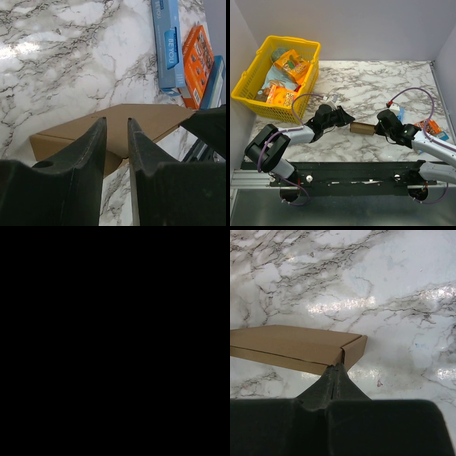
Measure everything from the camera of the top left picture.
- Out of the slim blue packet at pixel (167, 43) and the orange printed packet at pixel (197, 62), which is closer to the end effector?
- I'd say the slim blue packet.
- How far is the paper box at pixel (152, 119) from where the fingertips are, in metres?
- Something like 0.071 m.
